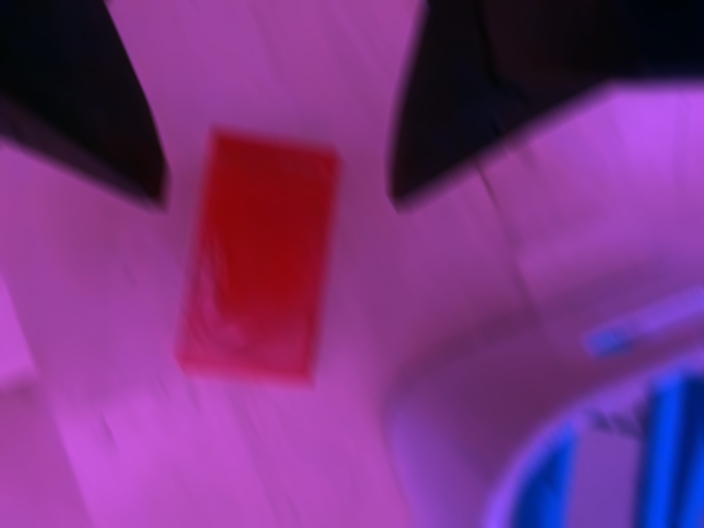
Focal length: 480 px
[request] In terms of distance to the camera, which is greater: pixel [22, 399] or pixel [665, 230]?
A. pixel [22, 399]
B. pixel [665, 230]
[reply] B
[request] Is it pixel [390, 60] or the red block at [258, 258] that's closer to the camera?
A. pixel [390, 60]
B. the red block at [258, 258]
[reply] B
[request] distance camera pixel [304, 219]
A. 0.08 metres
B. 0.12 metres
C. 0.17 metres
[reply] B
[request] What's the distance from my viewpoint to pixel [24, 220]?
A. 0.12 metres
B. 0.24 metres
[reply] A
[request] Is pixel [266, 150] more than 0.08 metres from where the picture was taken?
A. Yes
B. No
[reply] A
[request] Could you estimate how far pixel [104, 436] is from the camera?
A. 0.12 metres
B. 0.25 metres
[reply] A
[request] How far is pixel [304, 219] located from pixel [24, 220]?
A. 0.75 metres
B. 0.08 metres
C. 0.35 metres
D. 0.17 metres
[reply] B
